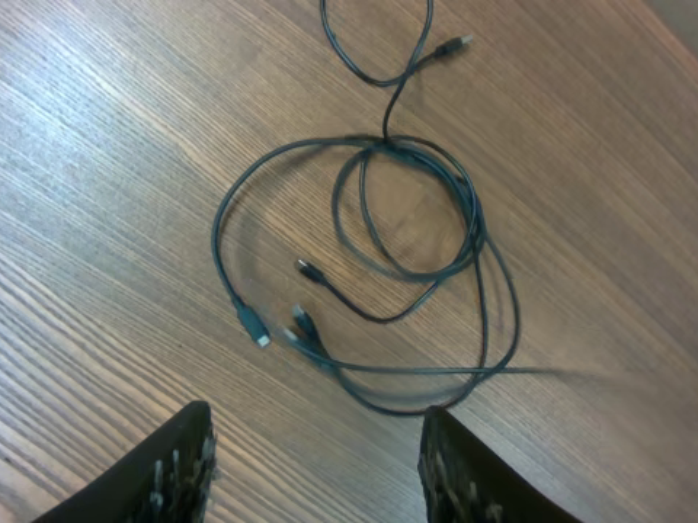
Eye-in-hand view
[request] How far forward must the end effector still travel before its fingertips come level with the small plug at pixel (452, 45)? No need to be exact.
[reply] 14 inches.
[request] From the jaws, how far left or right is the small plug at pixel (452, 45)? No need to be exact.
[reply] Right: 4 inches.
